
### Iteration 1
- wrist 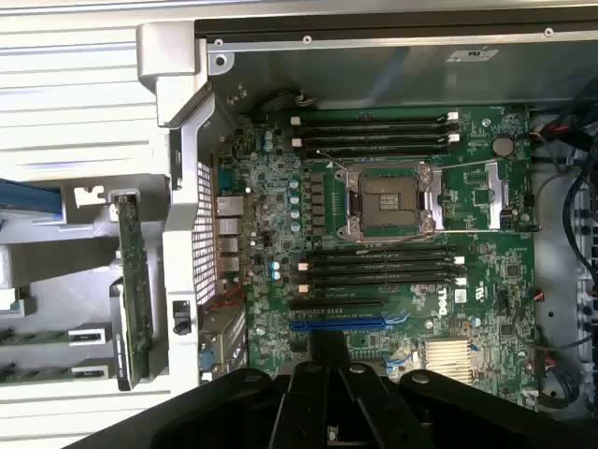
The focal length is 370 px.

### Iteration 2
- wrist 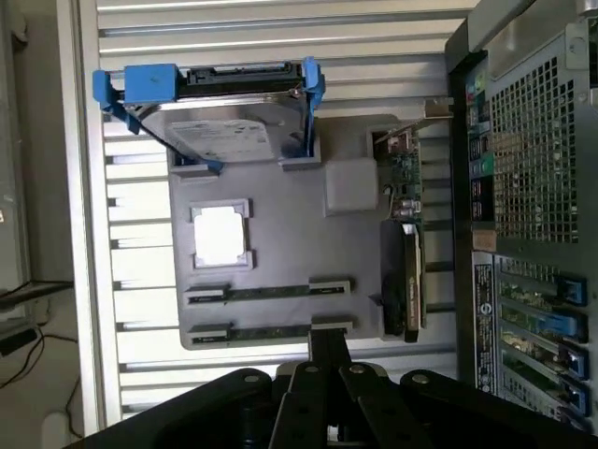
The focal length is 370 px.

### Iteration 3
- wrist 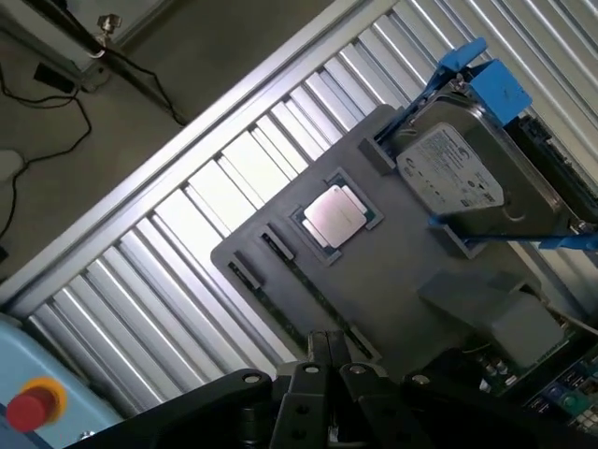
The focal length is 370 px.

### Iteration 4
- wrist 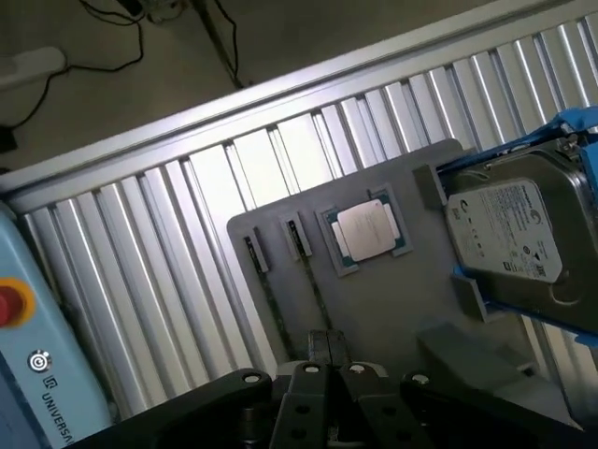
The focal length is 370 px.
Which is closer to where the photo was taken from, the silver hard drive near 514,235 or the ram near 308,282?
the silver hard drive
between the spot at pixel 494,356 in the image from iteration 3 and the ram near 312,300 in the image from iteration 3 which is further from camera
the ram near 312,300 in the image from iteration 3
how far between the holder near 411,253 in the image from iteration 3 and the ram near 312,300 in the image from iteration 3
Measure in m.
0.096 meters
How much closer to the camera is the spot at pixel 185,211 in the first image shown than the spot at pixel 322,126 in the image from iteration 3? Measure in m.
0.110 meters
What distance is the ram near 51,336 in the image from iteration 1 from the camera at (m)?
0.371 meters
